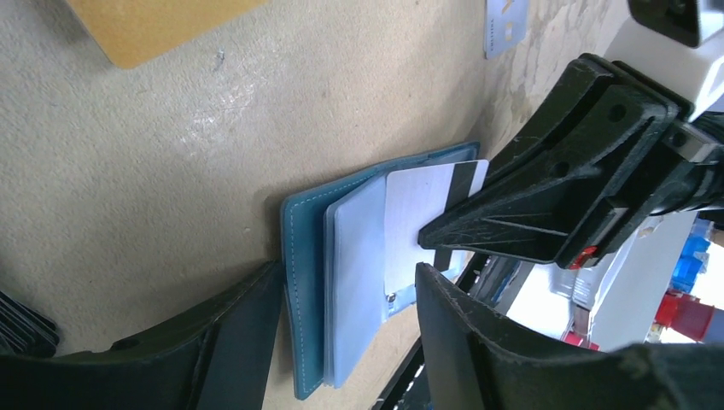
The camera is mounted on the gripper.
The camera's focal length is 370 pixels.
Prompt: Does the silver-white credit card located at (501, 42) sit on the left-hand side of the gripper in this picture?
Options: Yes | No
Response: No

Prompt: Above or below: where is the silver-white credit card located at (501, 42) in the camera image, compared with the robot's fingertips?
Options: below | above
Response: above

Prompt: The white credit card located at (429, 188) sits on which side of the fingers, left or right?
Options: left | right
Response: right

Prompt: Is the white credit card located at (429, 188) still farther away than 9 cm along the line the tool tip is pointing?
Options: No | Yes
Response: No

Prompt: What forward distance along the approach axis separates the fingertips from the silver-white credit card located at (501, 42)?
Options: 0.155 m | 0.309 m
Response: 0.155 m

